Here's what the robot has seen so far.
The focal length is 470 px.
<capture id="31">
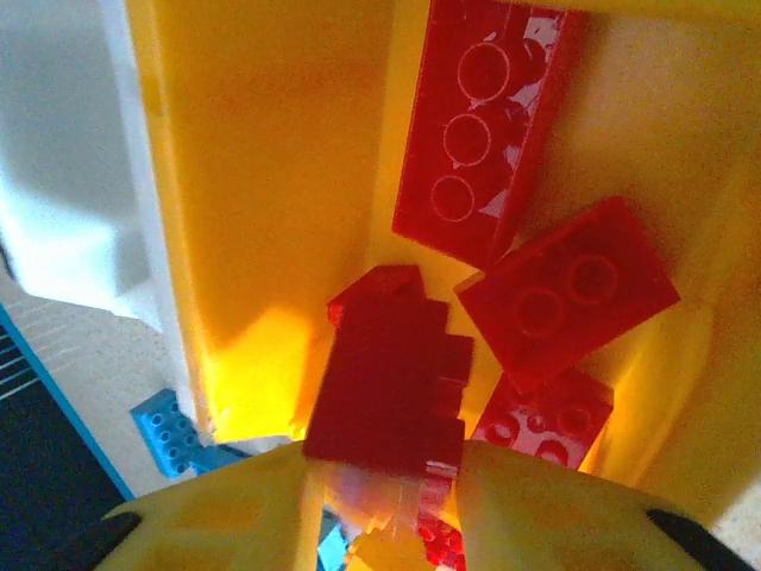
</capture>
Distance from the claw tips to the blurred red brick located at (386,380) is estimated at 17 mm.
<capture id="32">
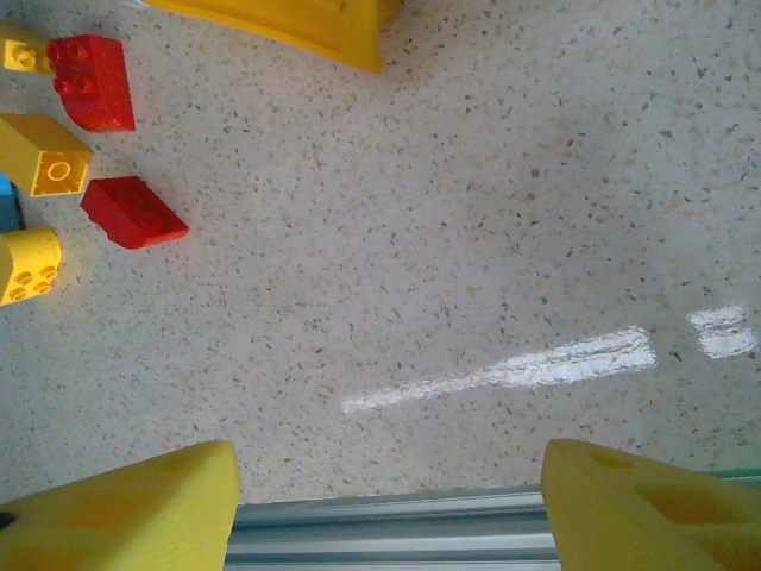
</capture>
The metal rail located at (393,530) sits 290 mm from the camera.
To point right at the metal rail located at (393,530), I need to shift 5 mm to the right and 191 mm down.
